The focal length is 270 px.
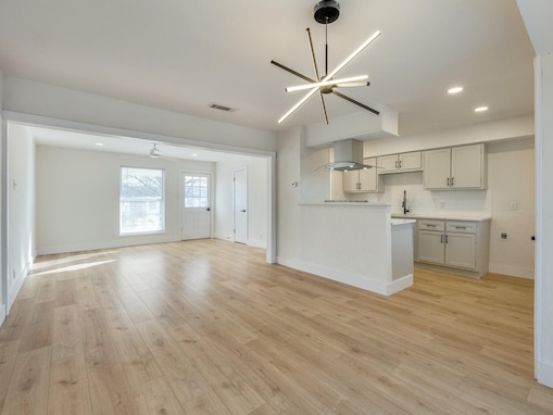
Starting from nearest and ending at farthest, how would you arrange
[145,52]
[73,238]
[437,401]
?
1. [437,401]
2. [145,52]
3. [73,238]

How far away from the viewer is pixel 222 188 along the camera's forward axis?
856 centimetres

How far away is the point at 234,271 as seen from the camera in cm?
472

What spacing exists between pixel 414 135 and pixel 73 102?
17.4ft

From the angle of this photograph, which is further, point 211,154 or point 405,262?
point 211,154

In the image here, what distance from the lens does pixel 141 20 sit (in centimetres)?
197

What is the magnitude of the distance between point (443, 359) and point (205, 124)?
13.4ft

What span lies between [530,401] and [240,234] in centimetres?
662

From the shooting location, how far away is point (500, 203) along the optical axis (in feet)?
14.6

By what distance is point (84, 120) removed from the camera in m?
3.30

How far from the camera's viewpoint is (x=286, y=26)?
1997mm

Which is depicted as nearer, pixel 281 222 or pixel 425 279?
pixel 425 279

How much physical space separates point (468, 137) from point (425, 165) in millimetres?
801

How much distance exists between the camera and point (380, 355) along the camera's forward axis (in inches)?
84.2

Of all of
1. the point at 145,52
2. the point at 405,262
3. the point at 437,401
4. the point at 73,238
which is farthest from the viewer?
the point at 73,238

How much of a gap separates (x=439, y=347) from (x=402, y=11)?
257 cm

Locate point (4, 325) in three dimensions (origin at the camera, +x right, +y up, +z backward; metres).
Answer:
(-2.60, -1.13, -2.73)

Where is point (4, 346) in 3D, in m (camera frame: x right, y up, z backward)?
(-2.25, -1.15, -2.36)

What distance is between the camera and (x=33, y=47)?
235cm

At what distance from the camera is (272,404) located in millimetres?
1653

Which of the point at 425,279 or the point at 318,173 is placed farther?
the point at 318,173

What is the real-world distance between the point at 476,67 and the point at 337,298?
285 cm

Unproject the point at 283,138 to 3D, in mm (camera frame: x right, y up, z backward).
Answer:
(127, 1293, -5100)
